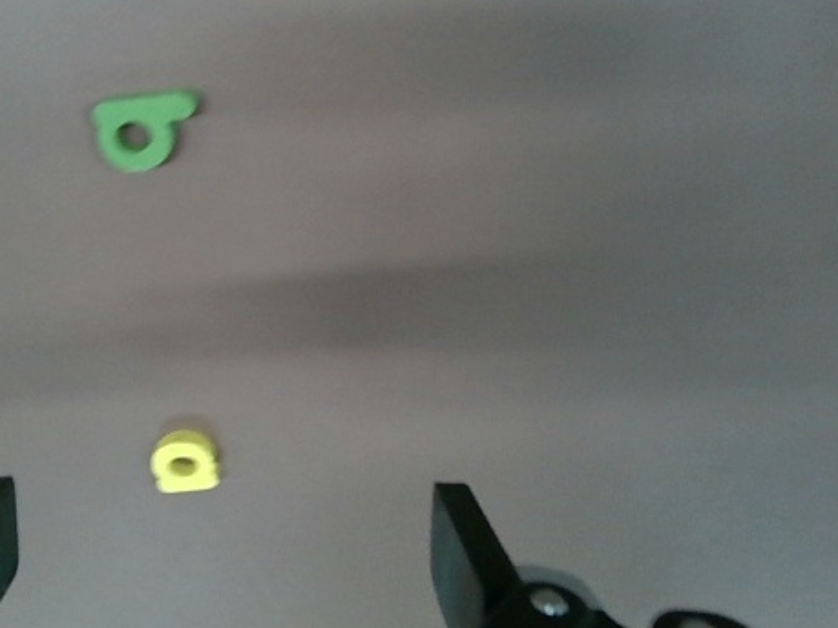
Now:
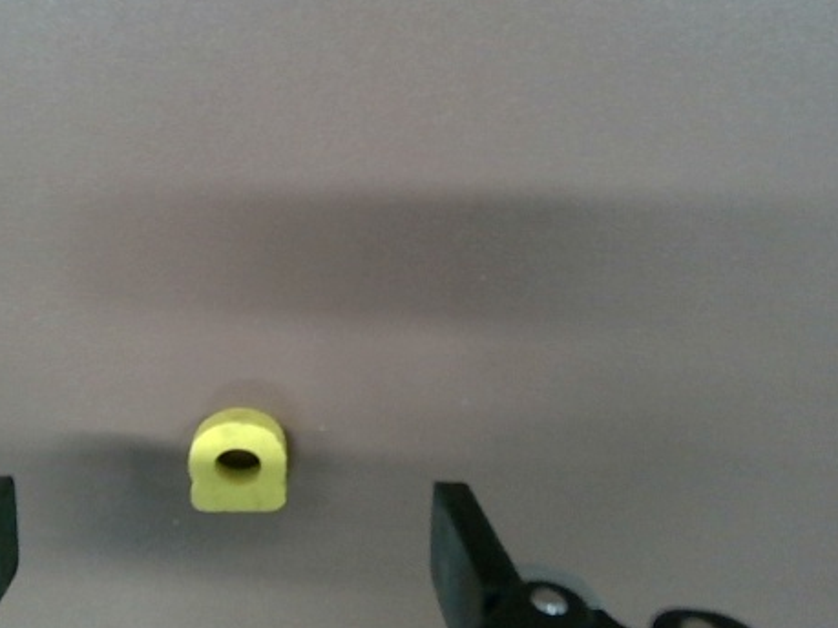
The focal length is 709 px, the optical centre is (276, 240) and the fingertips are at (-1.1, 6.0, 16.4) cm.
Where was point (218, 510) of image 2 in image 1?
[174, 491]
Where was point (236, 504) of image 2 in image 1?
[186, 487]
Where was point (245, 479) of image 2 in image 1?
[189, 472]
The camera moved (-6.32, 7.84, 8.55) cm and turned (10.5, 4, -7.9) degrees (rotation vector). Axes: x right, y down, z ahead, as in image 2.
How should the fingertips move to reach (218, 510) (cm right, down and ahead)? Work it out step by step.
Same point in image 1: (174, 491)
Lens distortion: small
With the camera's turn undone = (174, 491) rotated by (-10.5, -4, 7.9) degrees = (65, 632)
Disparity in x = 65 - 218 = -153 px
Pixels from centre = 65 - 276 = -211 px
Depth = (focal length * move right - pixels from centre * move ahead) / disparity = (709 * (-6.32) - (-211) * 8.55) / (-153) = (-4480.88 - (-1804.05)) / (-153) = -2676.83 / (-153) = 17.5 cm
Right of the camera = (x - centre x) * depth / focal length = (218 - 276) * 17.5 / 709 = -1.4 cm
Down from the camera = (y - centre y) * depth / focal length = (510 - 240) * 17.5 / 709 = 6.7 cm
From the fingertips = (right, down, depth) - fingertips = (-1.4, 6.7, 17.5) - (-1.1, 6.0, 16.4) = (-0.3, 0.7, 1.1) cm
Between the fingers? maybe
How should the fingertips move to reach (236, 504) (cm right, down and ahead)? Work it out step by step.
Same point in image 1: (186, 487)
Lens distortion: small
With the camera's turn undone = (186, 487) rotated by (-10.5, -4, 7.9) degrees = (79, 628)
Disparity in x = 79 - 236 = -157 px
Pixels from centre = 79 - 276 = -197 px
Depth = (focal length * move right - pixels from centre * move ahead) / disparity = (709 * (-6.32) - (-197) * 8.55) / (-157) = (-4480.88 - (-1684.35)) / (-157) = -2796.53 / (-157) = 17.8 cm
Right of the camera = (x - centre x) * depth / focal length = (236 - 276) * 17.8 / 709 = -1.0 cm
Down from the camera = (y - centre y) * depth / focal length = (504 - 240) * 17.8 / 709 = 6.6 cm
From the fingertips = (right, down, depth) - fingertips = (-1.0, 6.6, 17.8) - (-1.1, 6.0, 16.4) = (0.1, 0.6, 1.4) cm
Between the fingers? maybe
